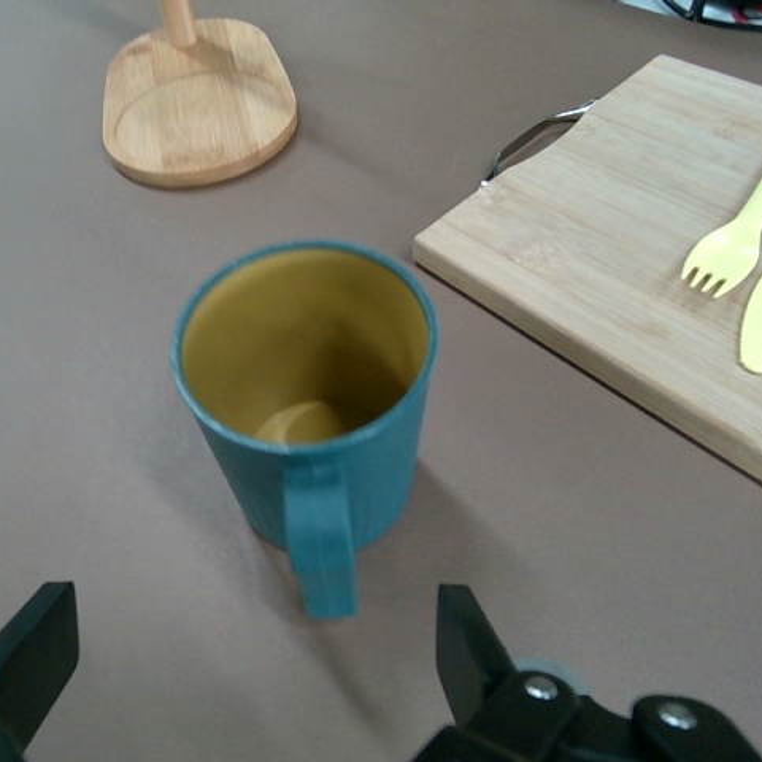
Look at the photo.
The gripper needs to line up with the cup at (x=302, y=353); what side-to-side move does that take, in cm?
Right by 1.3cm.
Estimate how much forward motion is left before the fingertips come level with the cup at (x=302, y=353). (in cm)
About 10.2cm.
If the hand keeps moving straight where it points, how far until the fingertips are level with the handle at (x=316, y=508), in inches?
About 0.3in.
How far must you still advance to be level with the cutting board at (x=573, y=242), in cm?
About 15.8cm.
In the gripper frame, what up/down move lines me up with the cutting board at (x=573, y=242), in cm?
Up by 12.3cm.
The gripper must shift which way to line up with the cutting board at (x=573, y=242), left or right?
Right.
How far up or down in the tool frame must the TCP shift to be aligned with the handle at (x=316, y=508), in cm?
Up by 2.9cm.
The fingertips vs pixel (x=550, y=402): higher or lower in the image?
Lower.
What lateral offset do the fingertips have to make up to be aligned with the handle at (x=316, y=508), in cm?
Right by 1.6cm.
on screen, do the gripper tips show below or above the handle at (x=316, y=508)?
Below.
